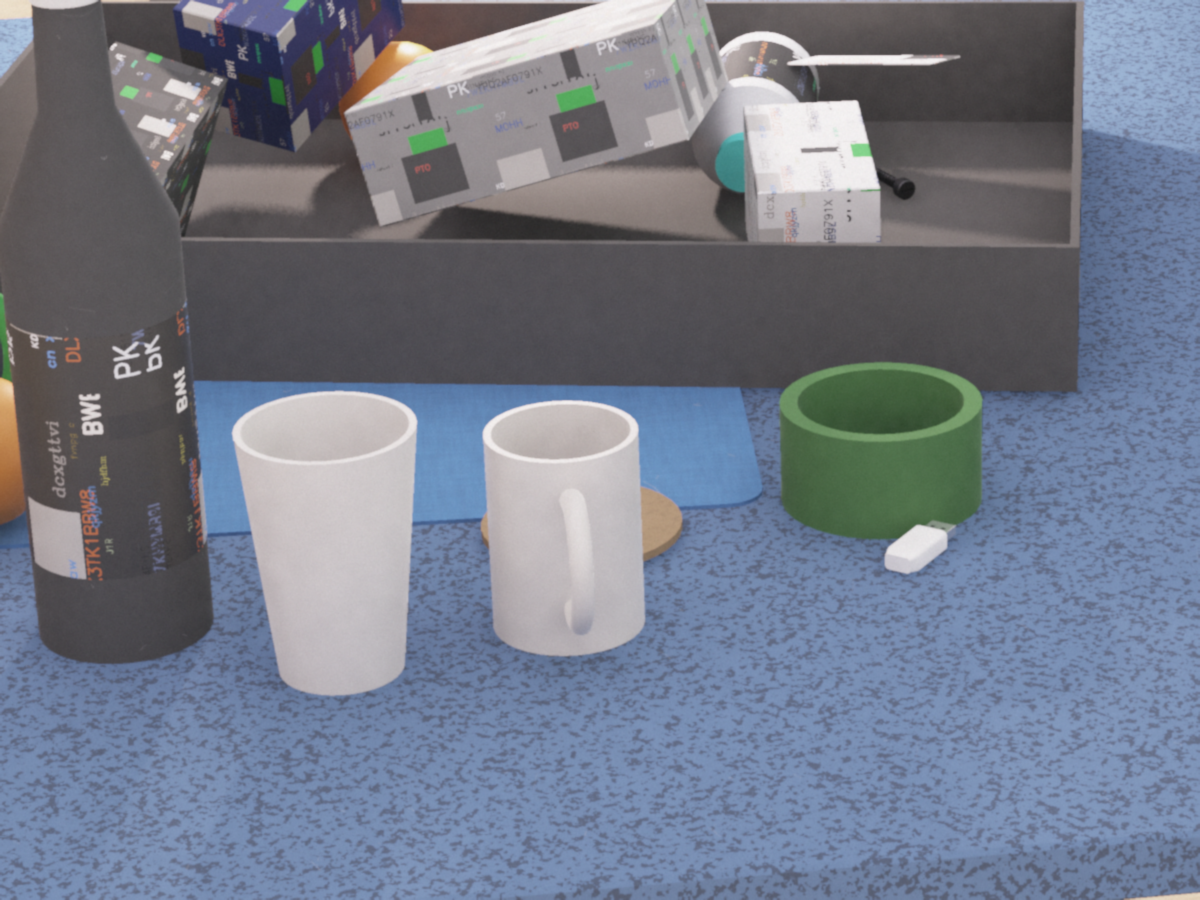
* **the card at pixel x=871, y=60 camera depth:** 2.14 m
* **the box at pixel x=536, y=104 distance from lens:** 1.90 m
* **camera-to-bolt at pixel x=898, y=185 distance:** 2.10 m
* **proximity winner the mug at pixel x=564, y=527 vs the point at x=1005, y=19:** the mug at pixel x=564, y=527
